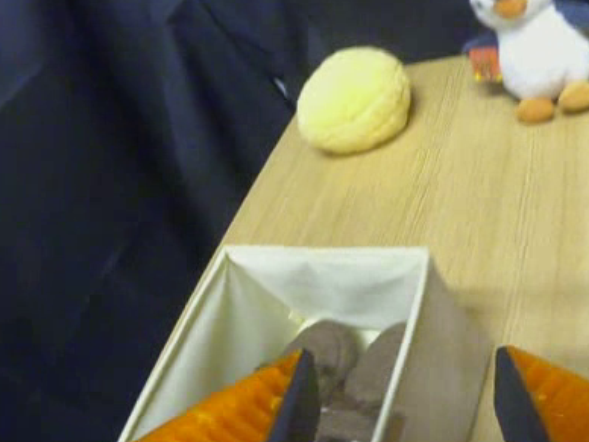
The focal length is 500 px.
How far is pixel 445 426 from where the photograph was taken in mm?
318

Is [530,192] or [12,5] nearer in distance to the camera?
[530,192]

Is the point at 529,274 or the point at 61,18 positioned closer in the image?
the point at 529,274

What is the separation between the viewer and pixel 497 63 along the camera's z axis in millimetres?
544

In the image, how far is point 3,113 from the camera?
0.77 m

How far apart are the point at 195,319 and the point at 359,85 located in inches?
15.63

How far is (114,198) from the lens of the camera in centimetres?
93.7

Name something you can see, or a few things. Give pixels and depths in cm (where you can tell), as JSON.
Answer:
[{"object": "beige fabric storage box", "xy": [404, 304]}, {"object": "toy penguin", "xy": [536, 35], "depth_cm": 47.5}, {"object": "yellow round plush", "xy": [354, 101], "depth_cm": 61.8}]

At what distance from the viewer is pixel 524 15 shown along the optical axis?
46.3 cm

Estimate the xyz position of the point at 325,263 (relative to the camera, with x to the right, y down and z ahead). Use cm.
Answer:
(2.2, 3.6, 36.1)

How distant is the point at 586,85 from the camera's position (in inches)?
18.83

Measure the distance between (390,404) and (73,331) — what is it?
0.76m

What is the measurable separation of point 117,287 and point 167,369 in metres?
0.61

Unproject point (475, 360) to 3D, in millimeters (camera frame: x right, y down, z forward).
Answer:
(140, 134, 371)

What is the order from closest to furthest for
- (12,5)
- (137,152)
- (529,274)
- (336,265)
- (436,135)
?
(336,265), (529,274), (436,135), (12,5), (137,152)

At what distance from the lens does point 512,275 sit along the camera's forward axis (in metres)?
0.44

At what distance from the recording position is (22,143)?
797mm

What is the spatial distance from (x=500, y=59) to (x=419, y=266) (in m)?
0.38
